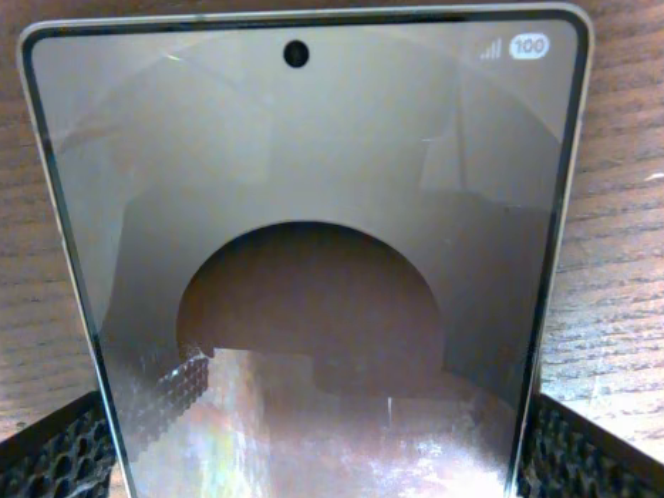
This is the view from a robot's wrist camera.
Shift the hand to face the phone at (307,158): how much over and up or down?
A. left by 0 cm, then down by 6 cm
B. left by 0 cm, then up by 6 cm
B
